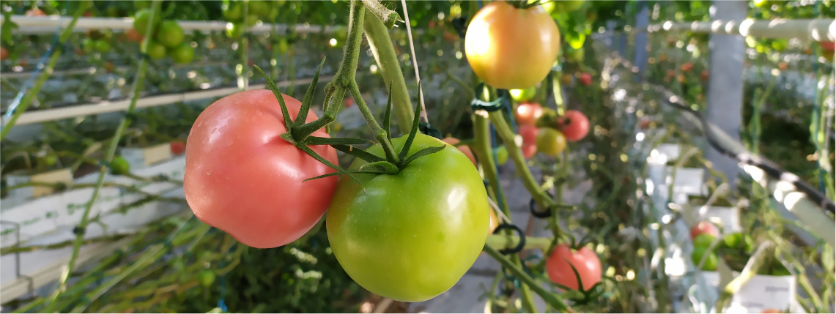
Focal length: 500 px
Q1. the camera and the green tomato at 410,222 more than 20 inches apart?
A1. no

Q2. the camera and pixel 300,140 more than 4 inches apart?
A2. yes

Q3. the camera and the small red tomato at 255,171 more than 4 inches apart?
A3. yes

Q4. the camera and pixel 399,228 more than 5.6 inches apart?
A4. yes

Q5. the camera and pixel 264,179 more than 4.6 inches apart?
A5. yes

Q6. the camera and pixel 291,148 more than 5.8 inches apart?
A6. yes

